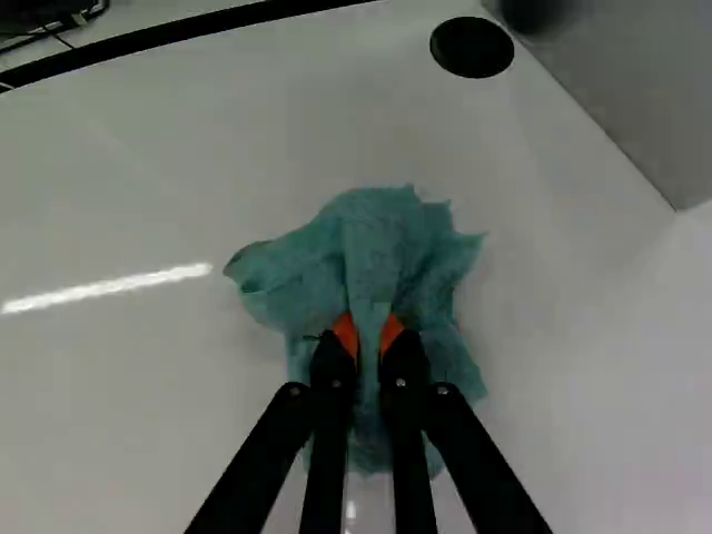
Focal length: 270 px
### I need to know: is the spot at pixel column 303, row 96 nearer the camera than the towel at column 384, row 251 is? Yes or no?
No

